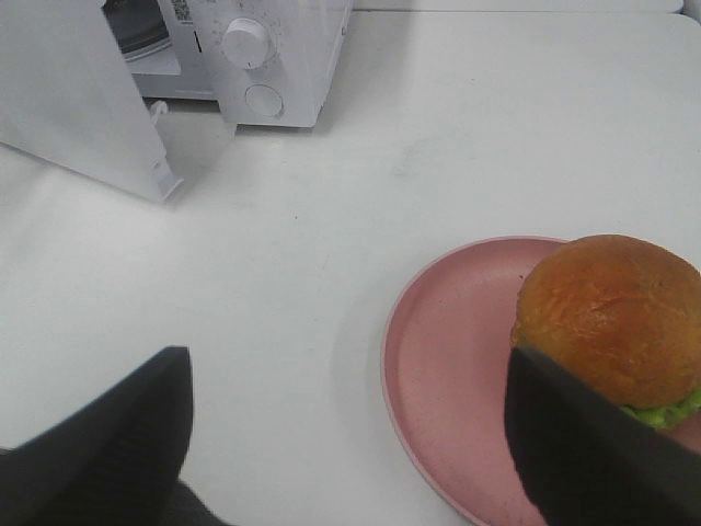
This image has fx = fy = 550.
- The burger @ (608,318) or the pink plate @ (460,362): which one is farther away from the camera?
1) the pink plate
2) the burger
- 1) the pink plate
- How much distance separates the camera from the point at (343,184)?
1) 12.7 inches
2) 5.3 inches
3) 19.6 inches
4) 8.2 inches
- 3) 19.6 inches
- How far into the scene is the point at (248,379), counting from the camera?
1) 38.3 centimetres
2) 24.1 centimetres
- 1) 38.3 centimetres
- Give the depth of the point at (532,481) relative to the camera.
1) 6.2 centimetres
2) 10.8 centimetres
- 2) 10.8 centimetres
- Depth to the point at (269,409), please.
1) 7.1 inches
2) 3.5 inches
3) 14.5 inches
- 3) 14.5 inches
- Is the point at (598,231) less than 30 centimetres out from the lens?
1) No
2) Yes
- 1) No
